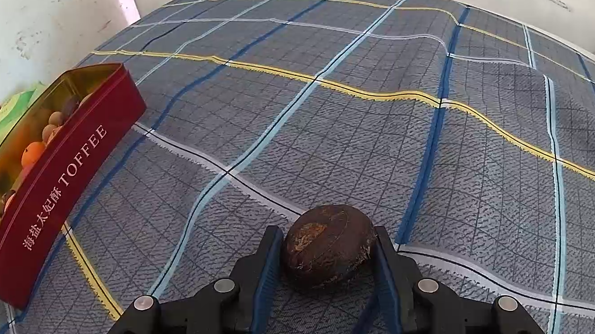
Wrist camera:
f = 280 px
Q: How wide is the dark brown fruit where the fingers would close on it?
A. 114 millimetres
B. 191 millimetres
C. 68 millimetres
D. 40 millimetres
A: D
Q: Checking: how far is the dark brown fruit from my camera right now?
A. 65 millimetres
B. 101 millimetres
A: B
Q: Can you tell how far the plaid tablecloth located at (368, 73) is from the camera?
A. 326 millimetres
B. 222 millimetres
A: B
